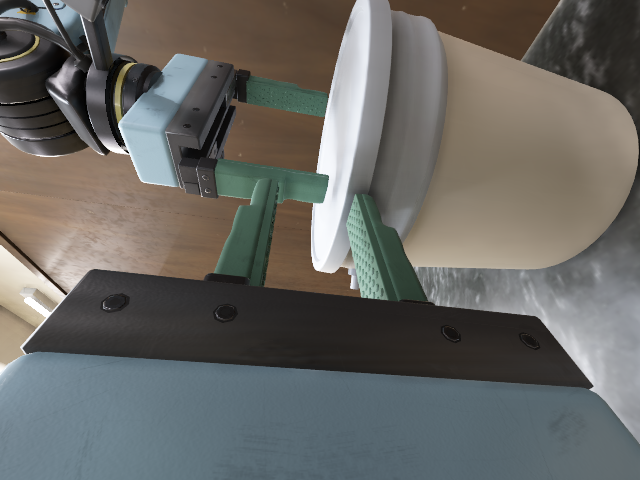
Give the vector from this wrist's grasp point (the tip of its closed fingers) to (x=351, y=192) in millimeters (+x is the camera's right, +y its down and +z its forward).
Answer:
(20, -6, -1)

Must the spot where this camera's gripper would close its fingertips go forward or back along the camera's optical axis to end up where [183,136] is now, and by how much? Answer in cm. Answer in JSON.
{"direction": "forward", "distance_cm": 2.5}

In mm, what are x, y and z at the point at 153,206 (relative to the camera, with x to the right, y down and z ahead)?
(-533, -107, 914)

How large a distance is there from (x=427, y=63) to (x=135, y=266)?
53.03 inches

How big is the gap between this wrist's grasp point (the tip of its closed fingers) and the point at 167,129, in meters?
0.10

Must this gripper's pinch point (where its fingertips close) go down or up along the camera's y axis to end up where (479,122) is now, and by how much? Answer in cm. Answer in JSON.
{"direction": "up", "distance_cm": 4.6}

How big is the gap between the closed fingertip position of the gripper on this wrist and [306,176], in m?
0.05

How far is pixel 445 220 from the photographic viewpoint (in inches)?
6.95

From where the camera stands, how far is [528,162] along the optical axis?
0.552ft

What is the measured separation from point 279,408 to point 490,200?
175 mm

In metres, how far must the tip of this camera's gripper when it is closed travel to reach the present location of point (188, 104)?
0.12

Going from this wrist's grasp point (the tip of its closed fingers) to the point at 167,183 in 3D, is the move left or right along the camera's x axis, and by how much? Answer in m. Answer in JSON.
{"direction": "left", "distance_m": 0.106}

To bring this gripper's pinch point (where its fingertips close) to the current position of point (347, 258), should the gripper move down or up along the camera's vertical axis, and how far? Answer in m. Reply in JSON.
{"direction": "down", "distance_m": 0.032}

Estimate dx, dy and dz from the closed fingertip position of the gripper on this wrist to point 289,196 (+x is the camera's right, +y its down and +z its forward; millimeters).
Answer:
(-18, -11, 48)

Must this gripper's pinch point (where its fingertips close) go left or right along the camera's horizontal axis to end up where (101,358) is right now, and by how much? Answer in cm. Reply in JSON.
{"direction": "left", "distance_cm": 3.3}

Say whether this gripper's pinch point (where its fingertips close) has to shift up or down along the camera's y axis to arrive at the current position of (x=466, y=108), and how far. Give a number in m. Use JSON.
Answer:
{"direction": "up", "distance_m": 0.053}

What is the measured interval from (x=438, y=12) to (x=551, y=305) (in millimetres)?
543

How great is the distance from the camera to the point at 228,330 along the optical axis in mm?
55

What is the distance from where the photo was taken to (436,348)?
0.06 meters

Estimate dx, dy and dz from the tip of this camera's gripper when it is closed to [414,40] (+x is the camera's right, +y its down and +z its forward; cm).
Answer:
(5.4, -8.8, 0.2)
